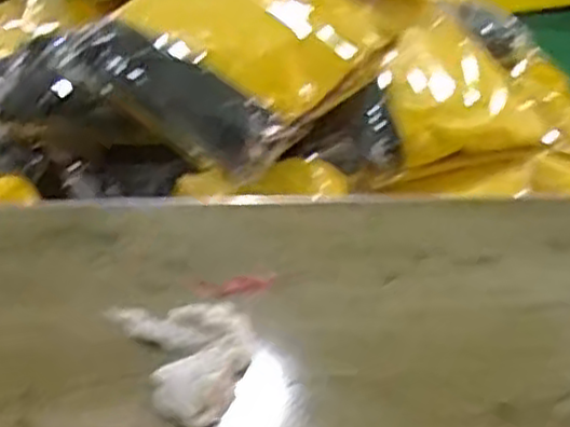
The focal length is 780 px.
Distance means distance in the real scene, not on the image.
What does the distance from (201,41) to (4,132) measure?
25.2cm

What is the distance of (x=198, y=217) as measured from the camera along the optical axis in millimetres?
684

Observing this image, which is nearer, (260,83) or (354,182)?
(260,83)

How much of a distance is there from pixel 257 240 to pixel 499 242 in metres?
0.20

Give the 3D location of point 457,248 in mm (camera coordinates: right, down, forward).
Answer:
(145, 30, 665)

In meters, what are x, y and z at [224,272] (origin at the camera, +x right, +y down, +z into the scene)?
(-0.050, 0.049, 0.645)

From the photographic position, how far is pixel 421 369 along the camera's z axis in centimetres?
56.3

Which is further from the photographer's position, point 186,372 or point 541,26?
point 541,26

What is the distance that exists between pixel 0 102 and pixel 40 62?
69 millimetres

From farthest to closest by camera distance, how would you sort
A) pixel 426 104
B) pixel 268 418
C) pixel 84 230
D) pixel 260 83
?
pixel 426 104
pixel 260 83
pixel 84 230
pixel 268 418

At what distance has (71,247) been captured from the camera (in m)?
0.67

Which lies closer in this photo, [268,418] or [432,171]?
[268,418]

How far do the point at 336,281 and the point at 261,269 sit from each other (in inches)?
2.42

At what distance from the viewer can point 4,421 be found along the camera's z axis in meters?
0.53

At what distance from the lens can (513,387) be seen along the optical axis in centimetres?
54.9

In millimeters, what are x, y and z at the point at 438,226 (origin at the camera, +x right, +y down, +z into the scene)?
(134, 12, 685)

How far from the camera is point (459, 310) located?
61.3 centimetres

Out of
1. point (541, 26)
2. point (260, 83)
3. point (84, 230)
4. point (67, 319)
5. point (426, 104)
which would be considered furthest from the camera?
point (541, 26)

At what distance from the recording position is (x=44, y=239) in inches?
26.56

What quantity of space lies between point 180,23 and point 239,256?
287mm

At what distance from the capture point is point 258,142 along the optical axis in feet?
2.44

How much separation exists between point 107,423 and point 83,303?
5.31 inches

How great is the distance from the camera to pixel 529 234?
0.67 meters
